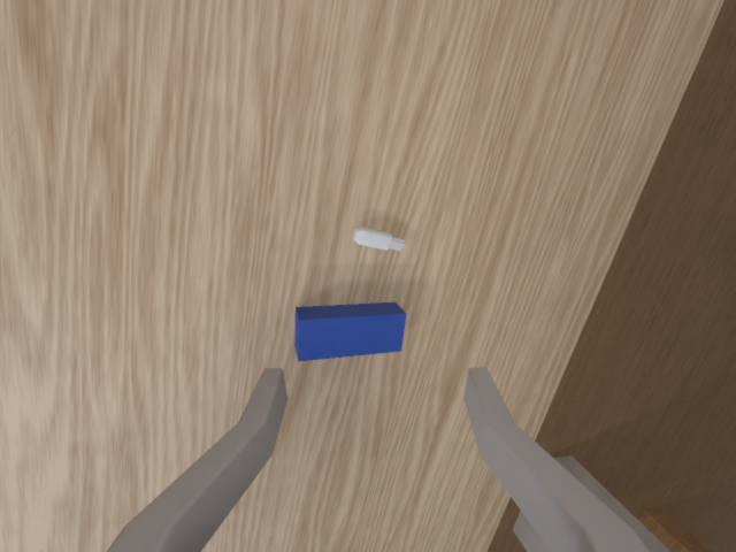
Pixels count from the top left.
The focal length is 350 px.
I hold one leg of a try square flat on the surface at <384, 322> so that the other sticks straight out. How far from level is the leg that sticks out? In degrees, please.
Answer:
90
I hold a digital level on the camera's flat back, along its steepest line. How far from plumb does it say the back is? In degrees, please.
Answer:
63
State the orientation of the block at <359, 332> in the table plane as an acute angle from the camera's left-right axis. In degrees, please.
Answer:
5
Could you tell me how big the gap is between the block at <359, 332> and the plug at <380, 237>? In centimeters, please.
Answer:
6.0
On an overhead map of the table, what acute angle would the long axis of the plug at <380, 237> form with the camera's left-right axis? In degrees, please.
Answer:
17
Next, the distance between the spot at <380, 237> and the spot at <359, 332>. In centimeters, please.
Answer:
9.5
